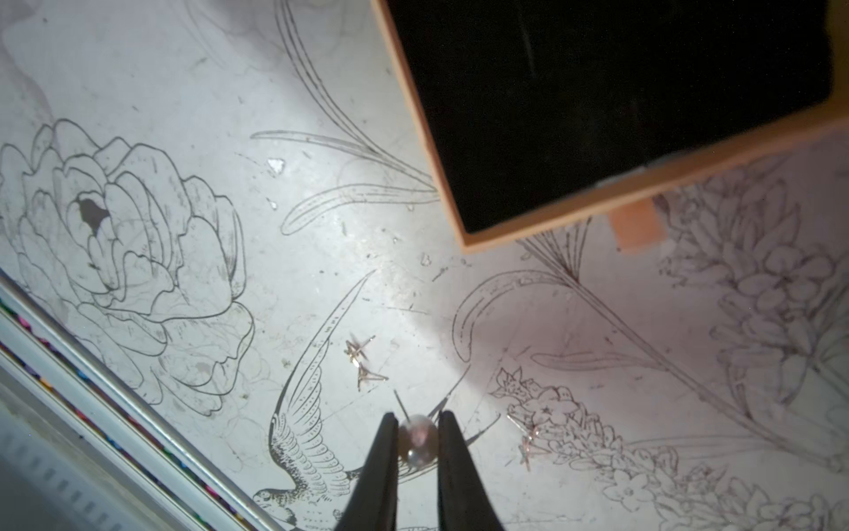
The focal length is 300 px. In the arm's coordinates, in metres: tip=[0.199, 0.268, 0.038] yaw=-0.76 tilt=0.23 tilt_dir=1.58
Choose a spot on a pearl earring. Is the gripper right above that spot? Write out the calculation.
Pearl earring: pixel (418, 441)
Where the gripper would land: (419, 429)
Error right in the picture ≈ 0.000 m
Error up in the picture ≈ -0.003 m
Picture right, in the arm's axes = (cos(yaw), sin(yaw)) = (cos(-0.76), sin(-0.76)) = (0.725, -0.689)
Picture up, in the arm's axes = (-sin(yaw), cos(yaw)) = (0.689, 0.725)
Move = error right · picture right + error up · picture up = 0.000 · (0.725, -0.689) + (-0.003) · (0.689, 0.725) = (-0.002, -0.002) m
New position = tip + move = (0.199, 0.268) + (-0.002, -0.002) = (0.197, 0.266) m
Distance to move = √((-0.002)² + (-0.002)²) = 0.003 m
Lined up (within 0.02 m)? 0.003 < 0.02, so yes
